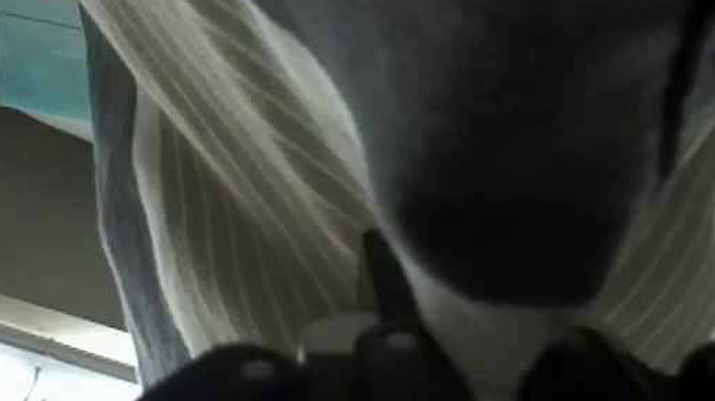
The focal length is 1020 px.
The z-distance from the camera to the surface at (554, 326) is 13.6 cm.
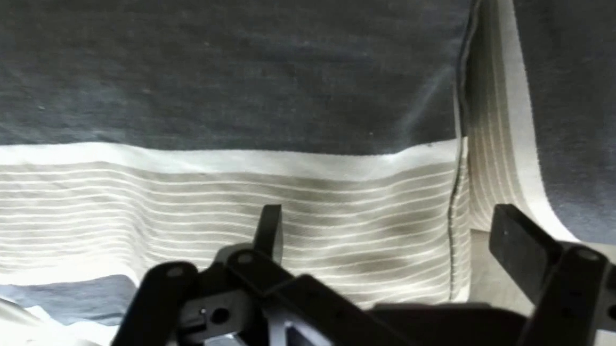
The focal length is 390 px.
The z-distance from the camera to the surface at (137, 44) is 16.3 cm.
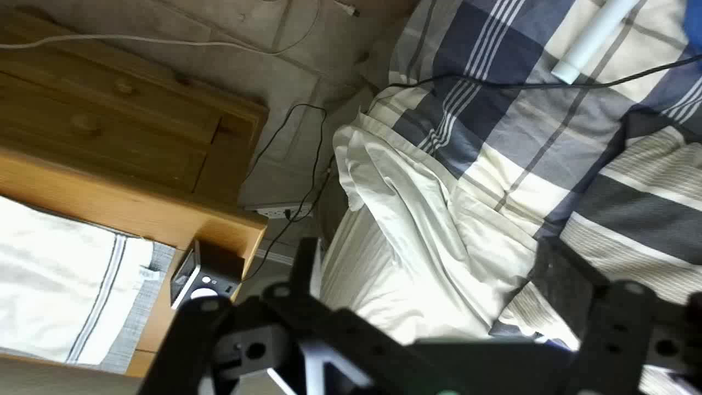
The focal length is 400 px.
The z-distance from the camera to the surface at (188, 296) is 60.6 cm.
